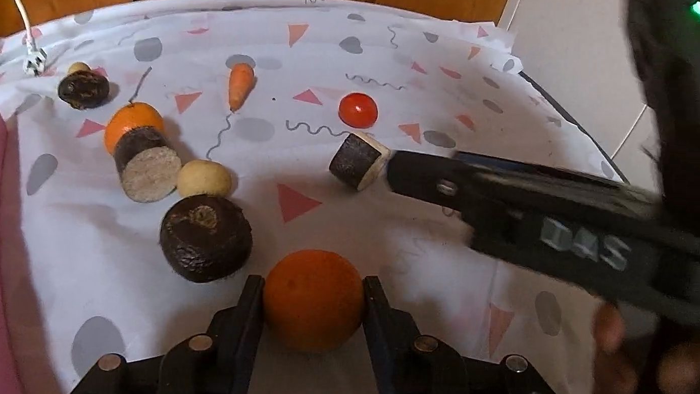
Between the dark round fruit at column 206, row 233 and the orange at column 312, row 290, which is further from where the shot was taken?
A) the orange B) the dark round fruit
B
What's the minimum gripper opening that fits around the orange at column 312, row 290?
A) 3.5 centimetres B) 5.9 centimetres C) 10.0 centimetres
A
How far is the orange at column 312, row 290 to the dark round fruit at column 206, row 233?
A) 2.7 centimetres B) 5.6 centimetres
B
